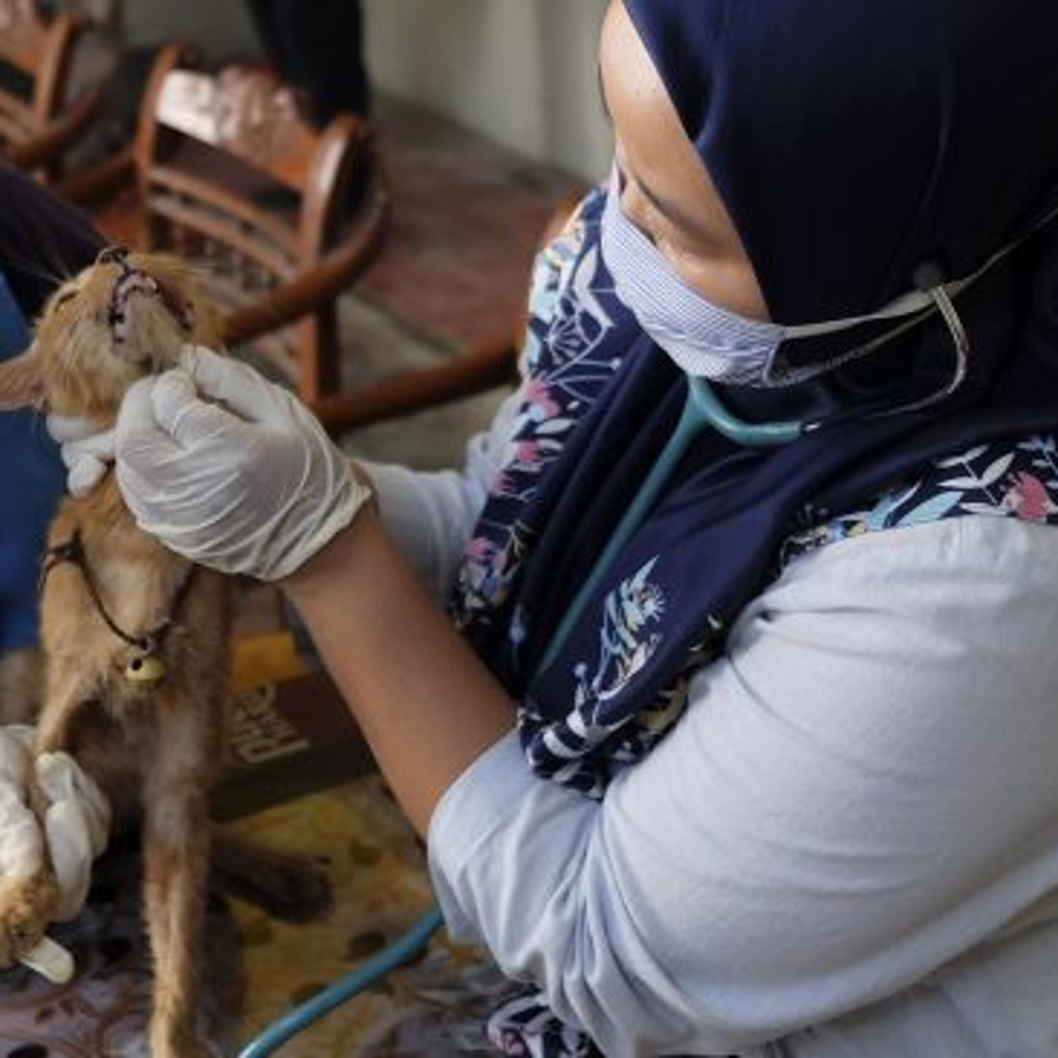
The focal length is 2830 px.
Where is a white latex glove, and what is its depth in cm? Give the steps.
Pixel: (232, 469)
Opposite edges: (125, 400), (336, 533)
Apparent size = √((336 - 125)² + (533 - 400)²) = 249 px
Physical size ≈ 11.0 cm
Depth = focal length · physical size / apparent size = 2830 · 11.0 / 249 = 125.0 cm
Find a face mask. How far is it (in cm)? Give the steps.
Pixel: (738, 333)
Opposite edges: (617, 290), (964, 354)
Apparent size = √((964 - 617)² + (354 - 290)²) = 353 px
Physical size ≈ 14.9 cm
Depth = focal length · physical size / apparent size = 2830 · 14.9 / 353 = 119.5 cm
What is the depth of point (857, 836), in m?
1.14
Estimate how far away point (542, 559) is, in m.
1.35
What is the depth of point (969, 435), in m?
1.15
